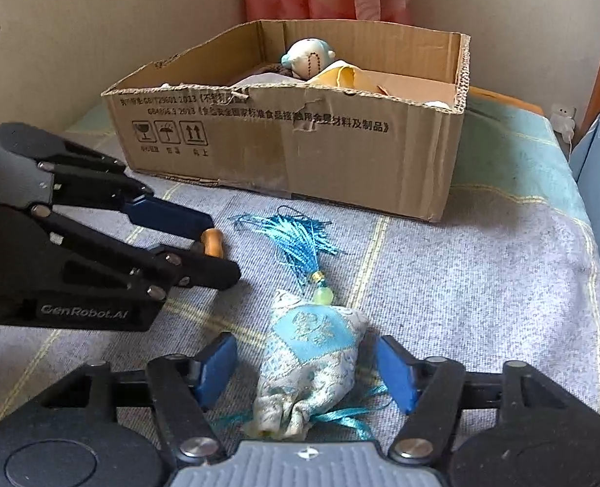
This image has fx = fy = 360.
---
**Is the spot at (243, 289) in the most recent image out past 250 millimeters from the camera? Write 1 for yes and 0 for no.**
0

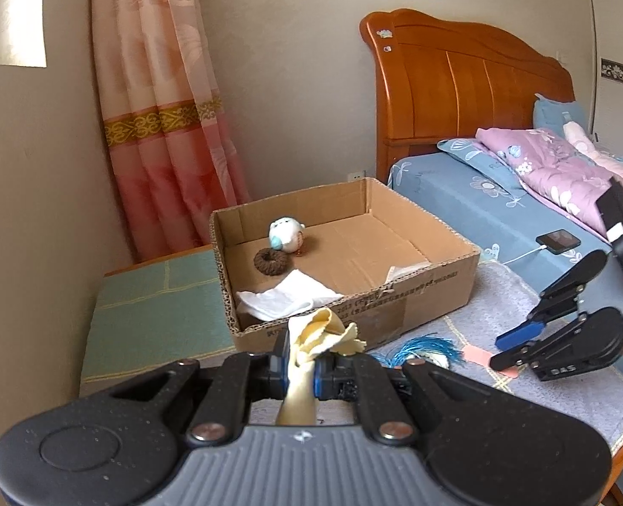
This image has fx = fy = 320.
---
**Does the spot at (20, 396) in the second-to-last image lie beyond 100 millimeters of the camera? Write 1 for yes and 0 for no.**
1

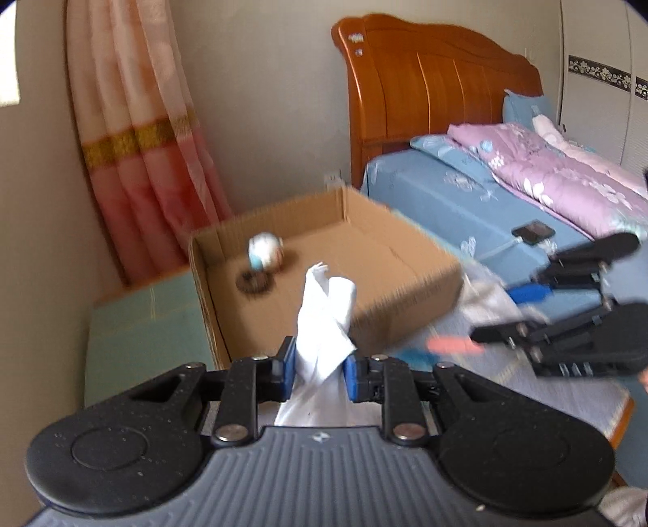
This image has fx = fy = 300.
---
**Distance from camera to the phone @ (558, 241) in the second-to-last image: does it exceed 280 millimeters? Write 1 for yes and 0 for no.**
1

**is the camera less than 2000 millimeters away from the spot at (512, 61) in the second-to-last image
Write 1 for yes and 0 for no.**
1

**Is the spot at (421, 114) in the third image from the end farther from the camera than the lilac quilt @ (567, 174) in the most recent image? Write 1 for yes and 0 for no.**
0

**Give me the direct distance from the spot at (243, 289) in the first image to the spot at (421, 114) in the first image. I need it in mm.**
130

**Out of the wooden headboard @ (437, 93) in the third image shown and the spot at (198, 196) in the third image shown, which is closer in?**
spot at (198, 196) in the third image shown

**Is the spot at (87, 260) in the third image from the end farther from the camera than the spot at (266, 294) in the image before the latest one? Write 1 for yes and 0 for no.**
0

